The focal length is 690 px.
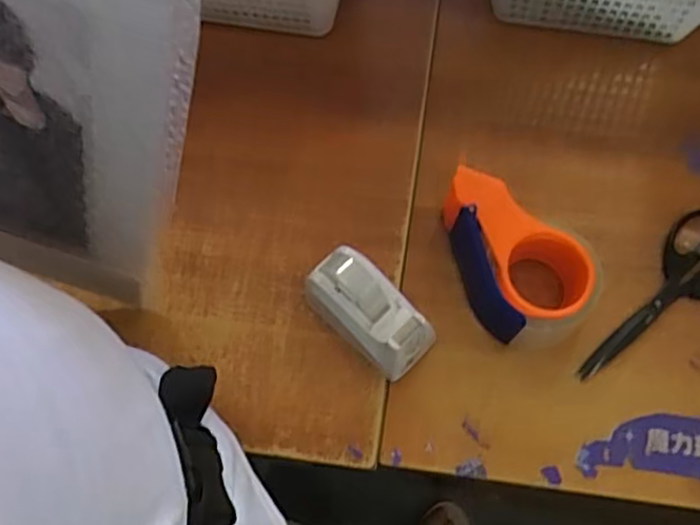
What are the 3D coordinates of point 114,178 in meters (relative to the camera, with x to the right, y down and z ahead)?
(-0.152, -0.054, 0.453)

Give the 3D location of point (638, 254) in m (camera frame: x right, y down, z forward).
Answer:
(0.260, -0.007, 0.613)

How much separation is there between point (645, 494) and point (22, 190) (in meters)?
0.526

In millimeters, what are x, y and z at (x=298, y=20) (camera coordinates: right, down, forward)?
(-50, -239, 700)

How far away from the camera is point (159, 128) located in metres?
0.416

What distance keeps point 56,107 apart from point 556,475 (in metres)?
0.447

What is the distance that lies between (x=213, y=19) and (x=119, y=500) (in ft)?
1.928

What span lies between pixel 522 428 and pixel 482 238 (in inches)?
6.34

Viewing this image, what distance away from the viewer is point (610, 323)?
580mm

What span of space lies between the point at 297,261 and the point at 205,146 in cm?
17.1

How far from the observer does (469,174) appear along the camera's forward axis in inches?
23.08

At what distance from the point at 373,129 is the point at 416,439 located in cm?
31.4

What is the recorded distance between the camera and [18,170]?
18.93 inches

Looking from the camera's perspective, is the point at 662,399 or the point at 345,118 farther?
the point at 345,118

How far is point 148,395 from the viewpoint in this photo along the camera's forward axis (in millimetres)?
333

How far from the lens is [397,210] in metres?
0.638

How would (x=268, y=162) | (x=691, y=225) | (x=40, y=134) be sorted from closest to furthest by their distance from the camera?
(x=40, y=134)
(x=691, y=225)
(x=268, y=162)

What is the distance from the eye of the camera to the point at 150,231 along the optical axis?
0.492 metres

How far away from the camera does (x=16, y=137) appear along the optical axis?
451mm

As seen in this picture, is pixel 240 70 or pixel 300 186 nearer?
pixel 300 186

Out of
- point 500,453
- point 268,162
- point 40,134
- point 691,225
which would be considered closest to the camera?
point 40,134

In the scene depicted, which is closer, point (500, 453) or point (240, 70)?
point (500, 453)

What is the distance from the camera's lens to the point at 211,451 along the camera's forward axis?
0.377 meters
